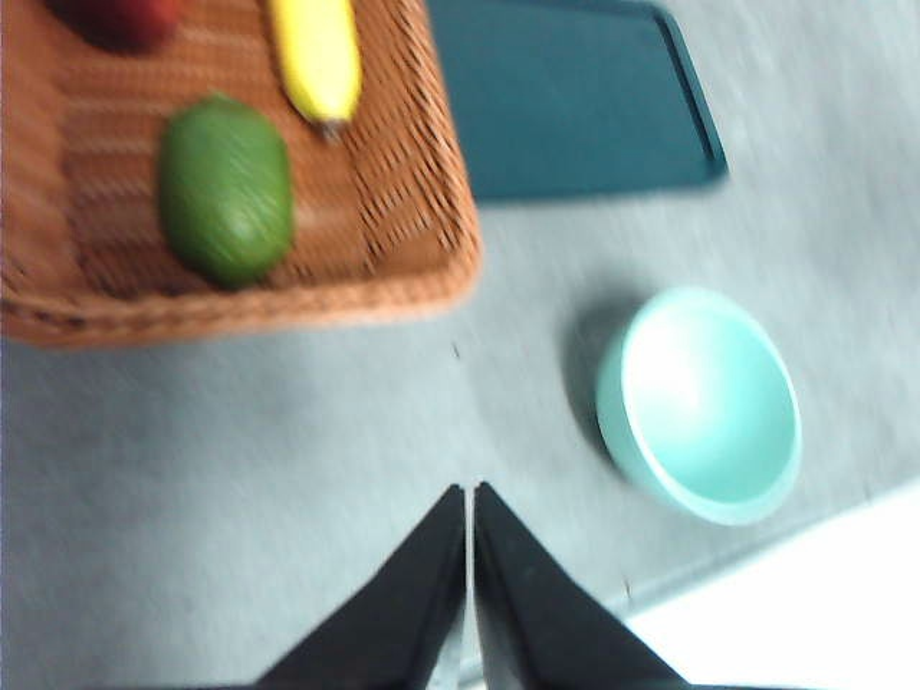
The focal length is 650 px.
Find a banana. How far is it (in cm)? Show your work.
Position in the image: (319, 59)
Edges: (281, 71), (360, 57)
Span in the image = sqrt((360 - 281)**2 + (71 - 57)**2) = 80 px
Real span ~ 3.9 cm
Distance from the camera = focal length * real span / span in the image = 650 * 3.9 / 80 = 31.7 cm
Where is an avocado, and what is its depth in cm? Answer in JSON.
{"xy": [226, 190], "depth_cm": 26.1}
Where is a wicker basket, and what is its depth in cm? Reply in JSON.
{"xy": [286, 296], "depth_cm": 26.3}
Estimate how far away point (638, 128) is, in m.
0.46
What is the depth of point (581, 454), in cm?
36.5
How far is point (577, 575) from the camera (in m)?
0.34
